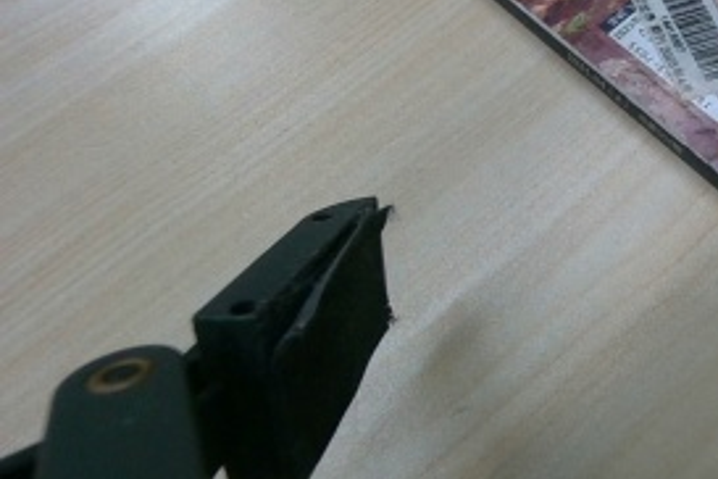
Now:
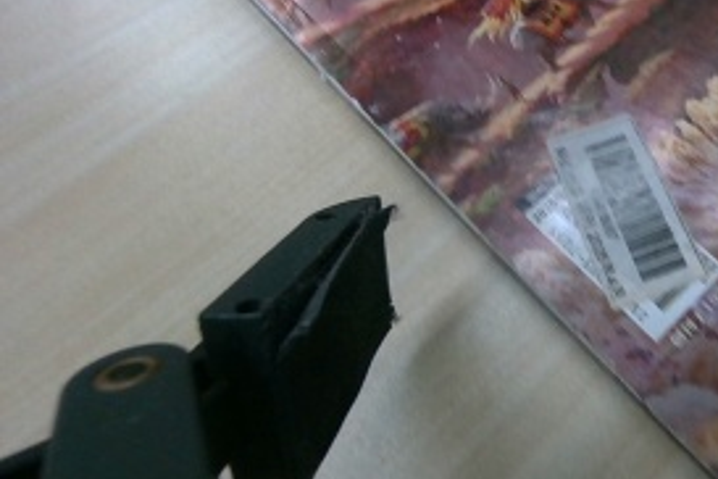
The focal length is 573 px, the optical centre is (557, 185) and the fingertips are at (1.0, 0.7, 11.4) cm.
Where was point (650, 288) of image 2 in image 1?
[713, 86]
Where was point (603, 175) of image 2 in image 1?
[671, 6]
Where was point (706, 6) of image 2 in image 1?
out of view
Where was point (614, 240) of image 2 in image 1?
[682, 52]
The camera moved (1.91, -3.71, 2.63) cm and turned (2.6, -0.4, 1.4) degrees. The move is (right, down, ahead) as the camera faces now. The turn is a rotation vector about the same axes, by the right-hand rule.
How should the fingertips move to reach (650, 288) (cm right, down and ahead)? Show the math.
Match in image 1: (713, 86)
Lens distortion: small
Corrected for the turn = (713, 86) rotated by (-2.6, 0.4, -1.4) degrees = (714, 109)
Shift in y = 109 - 288 = -179 px
Pixels from centre = 109 - 185 = -76 px
Depth = (focal length × move down - pixels from centre × move ahead) / shift = (573 × (-3.71) - (-76) × 2.63) / (-179) = (-2125.83 - (-199.88)) / (-179) = -1925.95 / (-179) = 10.8 cm
Right of the camera = (x - centre x) × depth / focal length = (650 - 557) × 10.8 / 573 = 1.8 cm
Down from the camera = (y - centre y) × depth / focal length = (288 - 185) × 10.8 / 573 = 1.9 cm
From the fingertips = (right, down, depth) - fingertips = (1.8, 1.9, 10.8) - (1.0, 0.7, 11.4) = (0.8, 1.2, -0.6) cm
Between the fingers? yes
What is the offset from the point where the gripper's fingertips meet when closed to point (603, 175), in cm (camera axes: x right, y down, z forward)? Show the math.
Match in image 1: (671, 6)
Lens distortion: small
Corrected for the turn = (671, 6) rotated by (-2.6, 0.4, -1.4) degrees = (670, 31)
Shift in y = 31 - 175 = -144 px
Pixels from centre = 31 - 185 = -154 px
Depth = (focal length × move down - pixels from centre × move ahead) / shift = (573 × (-3.71) - (-154) × 2.63) / (-144) = (-2125.83 - (-405.02)) / (-144) = -1720.81 / (-144) = 12.0 cm
Right of the camera = (x - centre x) × depth / focal length = (603 - 557) × 12.0 / 573 = 1.0 cm
Down from the camera = (y - centre y) × depth / focal length = (175 - 185) × 12.0 / 573 = -0.2 cm
From the fingertips = (right, down, depth) - fingertips = (1.0, -0.2, 12.0) - (1.0, 0.7, 11.4) = (0.0, -0.9, 0.6) cm
Between the fingers? maybe
